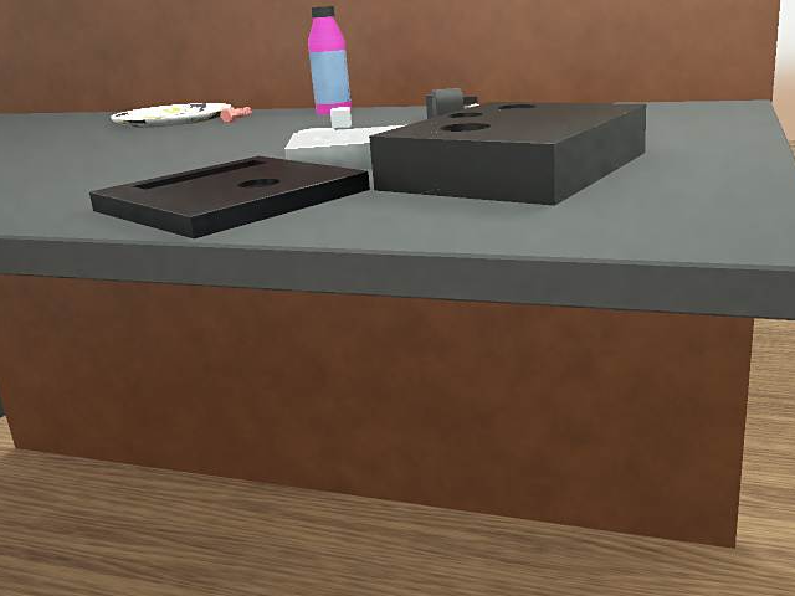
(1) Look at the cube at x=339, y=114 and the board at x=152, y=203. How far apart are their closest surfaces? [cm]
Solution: 25.3
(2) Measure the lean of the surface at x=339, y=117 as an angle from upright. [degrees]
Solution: 1
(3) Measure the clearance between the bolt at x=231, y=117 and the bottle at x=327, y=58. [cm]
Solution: 8.8
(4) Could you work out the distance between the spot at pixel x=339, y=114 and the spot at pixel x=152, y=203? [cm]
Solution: 42.7
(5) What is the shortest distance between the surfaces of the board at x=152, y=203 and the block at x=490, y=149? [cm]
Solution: 0.5
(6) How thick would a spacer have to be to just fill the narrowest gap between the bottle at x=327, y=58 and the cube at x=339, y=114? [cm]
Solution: 10.9
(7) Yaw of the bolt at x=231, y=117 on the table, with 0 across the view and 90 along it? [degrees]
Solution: 60
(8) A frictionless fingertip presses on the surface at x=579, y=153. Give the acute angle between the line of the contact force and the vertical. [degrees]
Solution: 90
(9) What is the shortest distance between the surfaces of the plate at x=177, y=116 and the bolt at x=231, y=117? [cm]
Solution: 1.9
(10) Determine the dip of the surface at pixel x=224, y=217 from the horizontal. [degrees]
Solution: 90
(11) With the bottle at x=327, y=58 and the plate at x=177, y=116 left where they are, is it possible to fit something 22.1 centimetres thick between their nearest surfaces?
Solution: No
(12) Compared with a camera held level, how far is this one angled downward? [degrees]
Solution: 20
